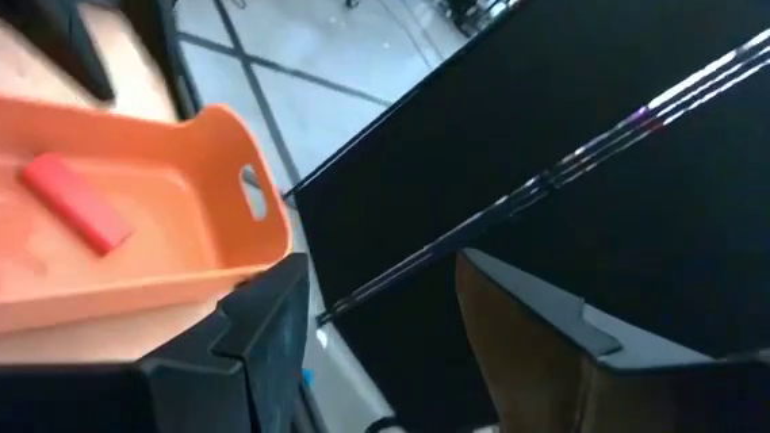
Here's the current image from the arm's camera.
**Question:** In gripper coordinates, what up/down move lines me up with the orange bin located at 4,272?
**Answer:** 7.5 centimeters down

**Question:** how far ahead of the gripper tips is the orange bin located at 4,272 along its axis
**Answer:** 11.9 centimeters

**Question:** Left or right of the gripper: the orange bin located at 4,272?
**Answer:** left

